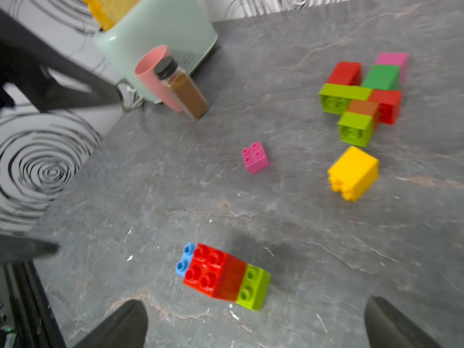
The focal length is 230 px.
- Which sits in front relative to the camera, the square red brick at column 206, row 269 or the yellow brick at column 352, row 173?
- The square red brick.
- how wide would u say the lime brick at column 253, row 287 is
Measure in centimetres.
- 2.5 centimetres.
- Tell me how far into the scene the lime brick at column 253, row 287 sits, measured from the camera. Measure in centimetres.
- 19.9 centimetres.
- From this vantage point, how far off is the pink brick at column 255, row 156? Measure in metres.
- 0.321 metres.
